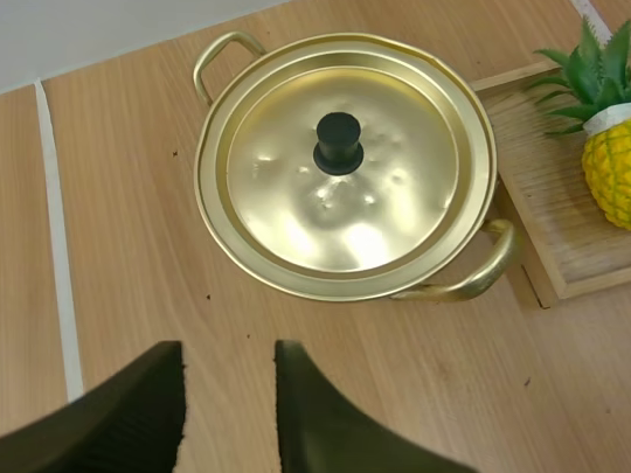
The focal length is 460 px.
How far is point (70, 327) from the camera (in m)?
0.33
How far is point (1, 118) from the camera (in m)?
0.40
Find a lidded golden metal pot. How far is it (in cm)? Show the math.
Location: (208, 190)
Opposite edges: (195, 167), (497, 167)
Size in the image = 497 − 195 = 302 px
True size ≈ 17.1 cm
Depth = focal length × true size / size in the image = 460 × 17.1 / 302 = 26.0 cm
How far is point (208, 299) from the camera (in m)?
0.32
